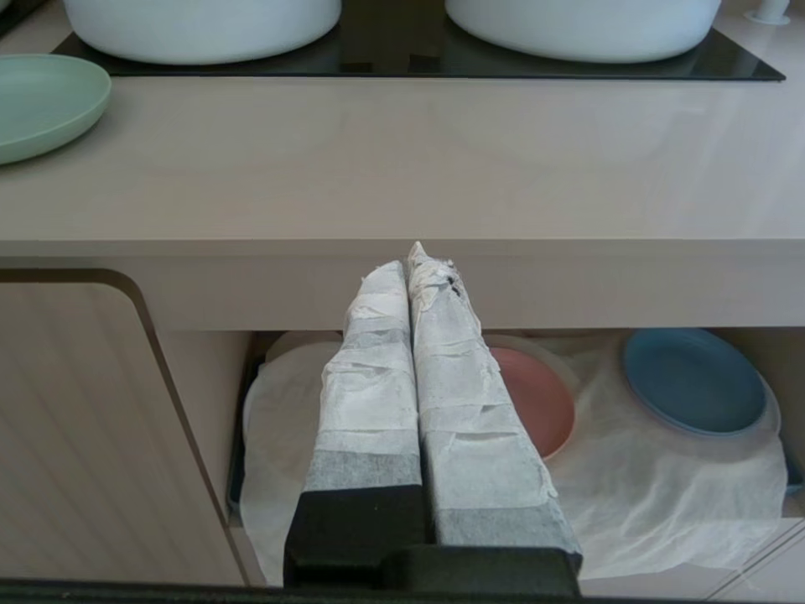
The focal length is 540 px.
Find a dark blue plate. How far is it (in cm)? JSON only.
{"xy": [691, 381], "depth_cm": 80.7}
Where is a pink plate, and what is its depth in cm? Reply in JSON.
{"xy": [537, 399], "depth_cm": 78.5}
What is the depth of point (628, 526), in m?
0.730
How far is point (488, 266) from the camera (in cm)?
39.0
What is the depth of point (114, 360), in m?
0.440
